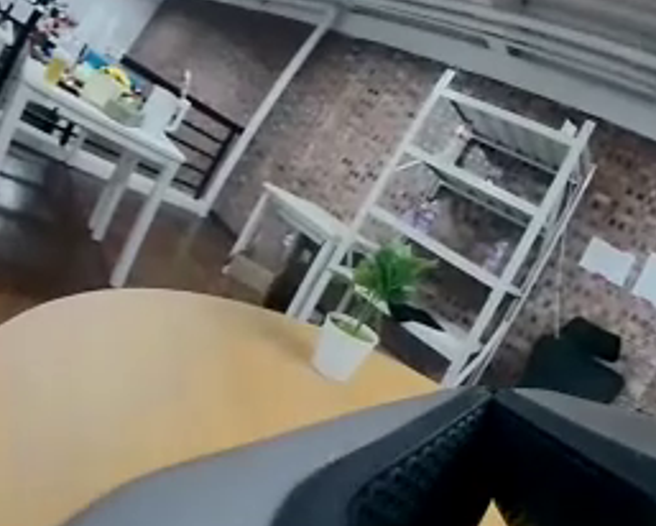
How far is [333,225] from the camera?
2.881 metres

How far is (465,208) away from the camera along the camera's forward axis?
2719mm

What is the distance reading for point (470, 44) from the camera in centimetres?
294.2

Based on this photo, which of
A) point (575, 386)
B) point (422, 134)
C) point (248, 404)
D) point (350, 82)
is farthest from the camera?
point (350, 82)

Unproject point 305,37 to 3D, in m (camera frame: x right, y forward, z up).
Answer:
(-0.425, 4.293, 2.622)

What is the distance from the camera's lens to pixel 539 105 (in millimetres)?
2488

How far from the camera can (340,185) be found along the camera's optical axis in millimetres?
3511

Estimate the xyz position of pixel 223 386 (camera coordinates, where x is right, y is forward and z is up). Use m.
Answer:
(-0.161, 0.612, -0.183)

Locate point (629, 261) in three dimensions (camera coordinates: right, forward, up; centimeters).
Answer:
(188.9, 197.5, -5.3)

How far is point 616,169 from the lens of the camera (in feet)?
6.799

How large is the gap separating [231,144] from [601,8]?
3.938 metres

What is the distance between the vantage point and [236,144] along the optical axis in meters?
4.421

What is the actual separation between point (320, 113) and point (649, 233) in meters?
3.214

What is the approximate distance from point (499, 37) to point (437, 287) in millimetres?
2028

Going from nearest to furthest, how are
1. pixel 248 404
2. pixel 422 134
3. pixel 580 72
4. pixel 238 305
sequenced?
pixel 248 404 → pixel 238 305 → pixel 580 72 → pixel 422 134

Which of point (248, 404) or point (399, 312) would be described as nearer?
point (248, 404)

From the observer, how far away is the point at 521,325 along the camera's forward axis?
2361 mm

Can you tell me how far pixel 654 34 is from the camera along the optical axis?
170.2 centimetres

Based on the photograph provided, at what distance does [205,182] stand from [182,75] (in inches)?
88.12

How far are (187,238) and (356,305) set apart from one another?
1.589 meters

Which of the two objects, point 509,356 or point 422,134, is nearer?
point 509,356

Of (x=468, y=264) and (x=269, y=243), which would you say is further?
(x=269, y=243)

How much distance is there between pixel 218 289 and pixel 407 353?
138.1cm
